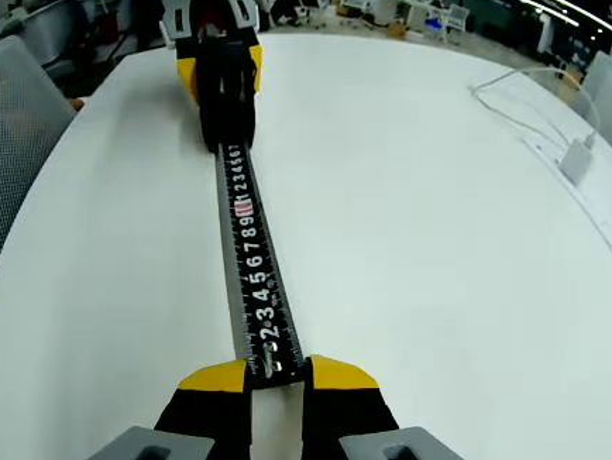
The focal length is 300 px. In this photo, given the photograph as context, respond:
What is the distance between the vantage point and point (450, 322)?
0.148 metres

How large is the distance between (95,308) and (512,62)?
205.85 inches

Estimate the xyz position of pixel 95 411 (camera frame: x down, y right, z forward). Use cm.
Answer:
(8.8, -9.4, 9.4)

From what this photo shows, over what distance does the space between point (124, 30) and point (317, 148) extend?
117.6cm

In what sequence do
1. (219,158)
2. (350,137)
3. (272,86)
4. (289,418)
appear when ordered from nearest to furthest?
(289,418), (219,158), (350,137), (272,86)

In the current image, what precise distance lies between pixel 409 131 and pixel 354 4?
4036mm

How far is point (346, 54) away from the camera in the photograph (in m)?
0.444

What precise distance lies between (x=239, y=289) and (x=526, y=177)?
0.312 metres

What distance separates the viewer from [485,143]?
0.956ft

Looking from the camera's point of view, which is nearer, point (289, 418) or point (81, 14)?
point (289, 418)

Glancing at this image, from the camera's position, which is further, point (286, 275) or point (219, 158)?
point (219, 158)

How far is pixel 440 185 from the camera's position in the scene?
0.227 m

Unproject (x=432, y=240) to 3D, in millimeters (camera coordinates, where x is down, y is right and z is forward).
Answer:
(8, 84, 187)

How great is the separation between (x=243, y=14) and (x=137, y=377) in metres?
0.306

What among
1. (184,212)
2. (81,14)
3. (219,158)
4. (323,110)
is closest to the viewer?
(184,212)

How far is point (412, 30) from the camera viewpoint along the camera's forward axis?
3145mm

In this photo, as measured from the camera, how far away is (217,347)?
12.8cm

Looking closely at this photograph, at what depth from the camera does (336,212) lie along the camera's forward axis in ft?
0.636

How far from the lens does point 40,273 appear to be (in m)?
0.132

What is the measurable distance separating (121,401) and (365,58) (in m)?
0.538

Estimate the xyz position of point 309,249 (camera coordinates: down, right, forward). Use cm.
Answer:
(1.1, 0.2, 17.3)

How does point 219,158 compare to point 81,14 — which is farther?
point 81,14

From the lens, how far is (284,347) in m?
0.121
